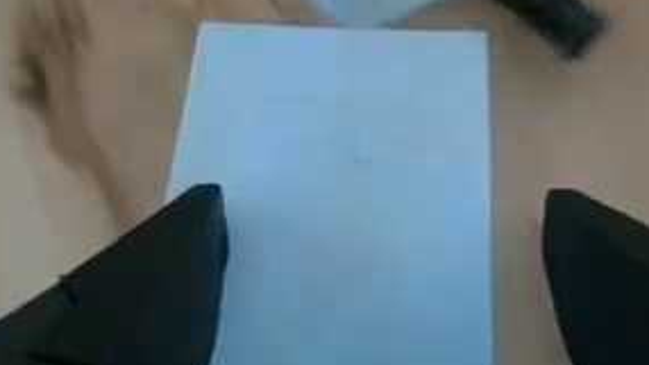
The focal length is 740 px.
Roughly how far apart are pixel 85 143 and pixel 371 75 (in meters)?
0.055

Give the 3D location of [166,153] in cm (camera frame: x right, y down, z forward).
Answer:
(-2.8, -0.5, 13.1)

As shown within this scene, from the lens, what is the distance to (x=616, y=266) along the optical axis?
8.7 cm

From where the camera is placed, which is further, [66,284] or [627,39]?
[627,39]

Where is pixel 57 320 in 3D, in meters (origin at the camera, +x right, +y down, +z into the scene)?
(-0.024, 0.012, 0.067)

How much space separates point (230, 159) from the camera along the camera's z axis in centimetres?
10.7

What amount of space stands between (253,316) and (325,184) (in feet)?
0.067

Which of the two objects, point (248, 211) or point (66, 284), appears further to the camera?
point (248, 211)

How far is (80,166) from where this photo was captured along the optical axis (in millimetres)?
132

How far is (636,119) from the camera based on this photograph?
12.8cm

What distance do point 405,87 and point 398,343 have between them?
1.47 inches

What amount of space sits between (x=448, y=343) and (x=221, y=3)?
0.258ft

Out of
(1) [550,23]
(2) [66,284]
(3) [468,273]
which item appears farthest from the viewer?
(1) [550,23]

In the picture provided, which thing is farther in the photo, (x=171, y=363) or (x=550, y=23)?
(x=550, y=23)

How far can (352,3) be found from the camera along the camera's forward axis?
13.7 cm

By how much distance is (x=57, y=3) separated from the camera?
0.471ft

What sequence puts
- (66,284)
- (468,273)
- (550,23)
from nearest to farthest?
(66,284) → (468,273) → (550,23)

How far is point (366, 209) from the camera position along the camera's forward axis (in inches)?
4.10

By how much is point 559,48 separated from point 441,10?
0.023 m

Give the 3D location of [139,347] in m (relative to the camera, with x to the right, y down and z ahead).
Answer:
(-0.017, 0.015, 0.068)

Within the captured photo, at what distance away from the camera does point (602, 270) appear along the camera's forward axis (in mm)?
90

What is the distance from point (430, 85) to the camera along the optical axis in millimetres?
111

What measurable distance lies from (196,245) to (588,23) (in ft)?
0.258
